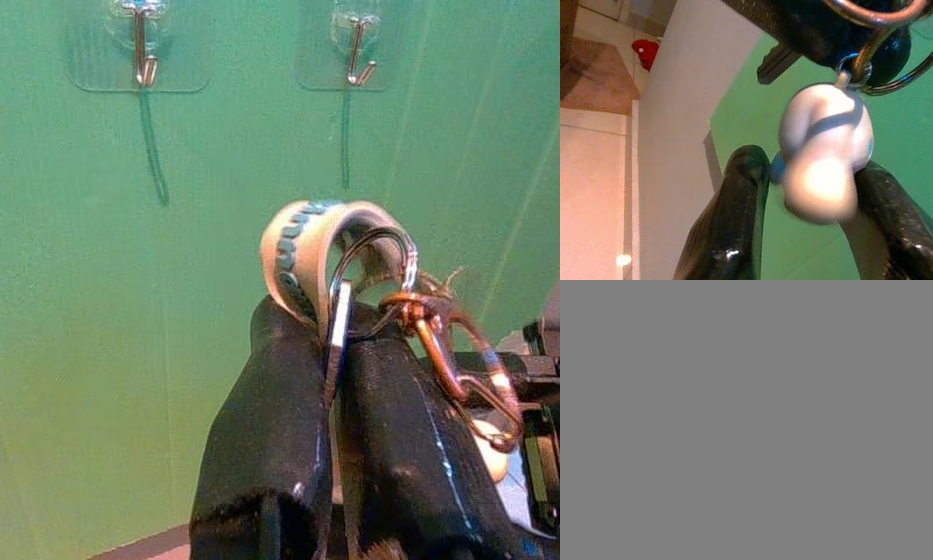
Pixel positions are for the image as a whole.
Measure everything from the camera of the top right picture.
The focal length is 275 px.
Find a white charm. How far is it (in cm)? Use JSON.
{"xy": [822, 160], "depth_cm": 6.8}
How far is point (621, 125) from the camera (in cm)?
109.1
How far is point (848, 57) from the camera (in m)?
0.07
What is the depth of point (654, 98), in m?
0.91
